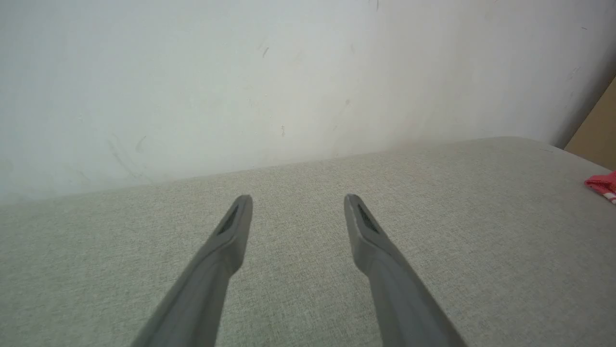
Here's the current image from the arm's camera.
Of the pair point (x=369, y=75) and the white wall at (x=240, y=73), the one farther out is point (x=369, y=75).
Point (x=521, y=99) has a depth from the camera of 61.3cm.
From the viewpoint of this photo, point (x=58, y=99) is 28.8cm away.
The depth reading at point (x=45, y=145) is 31.1cm.
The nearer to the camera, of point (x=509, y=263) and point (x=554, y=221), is point (x=509, y=263).
